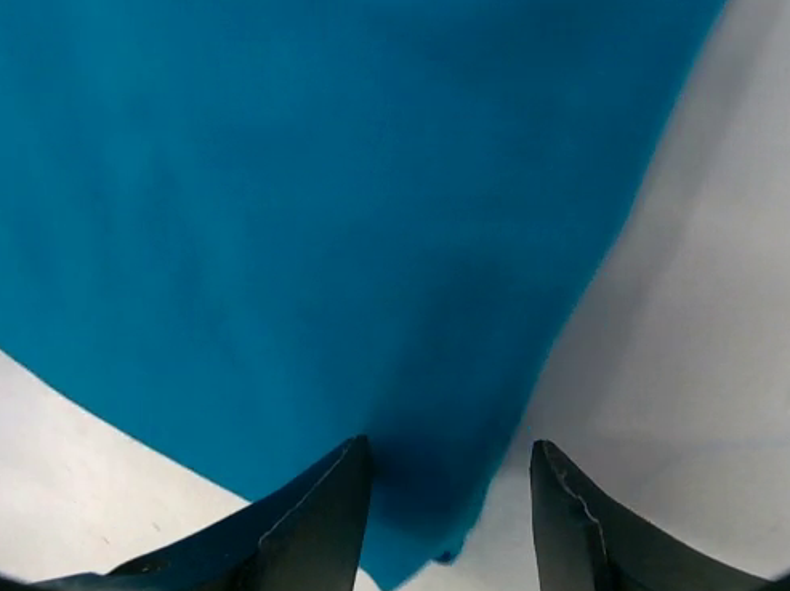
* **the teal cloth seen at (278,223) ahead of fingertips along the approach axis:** 1.8 inches
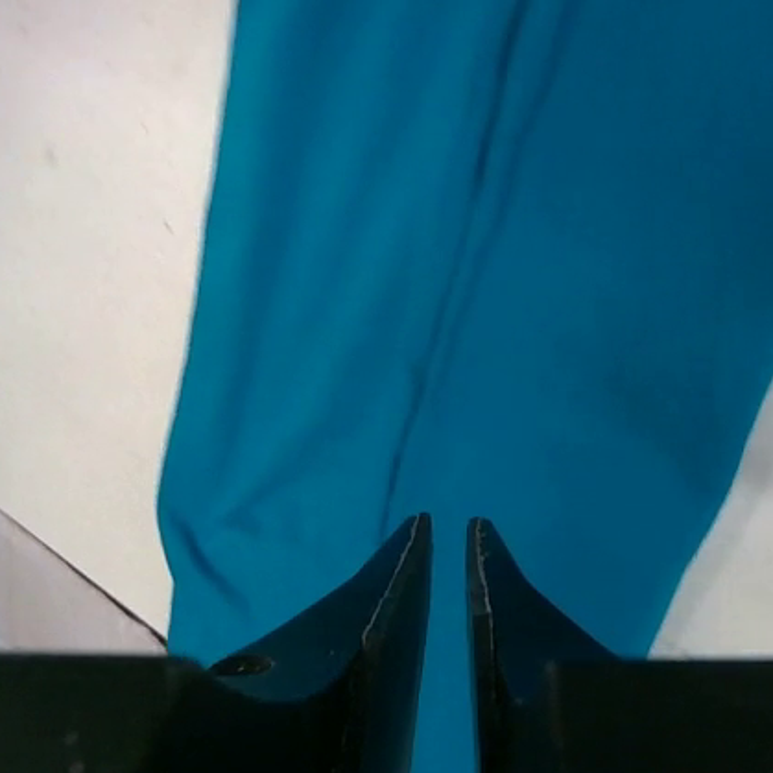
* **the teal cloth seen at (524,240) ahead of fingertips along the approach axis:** 3.6 inches
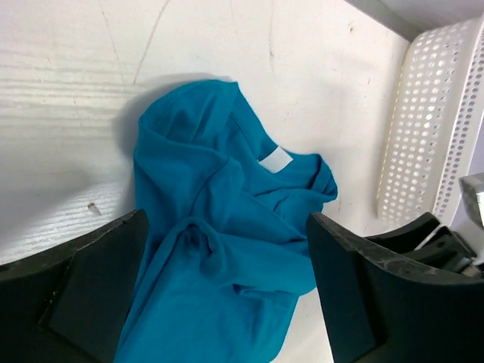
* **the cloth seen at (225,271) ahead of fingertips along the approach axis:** 0.2 inches
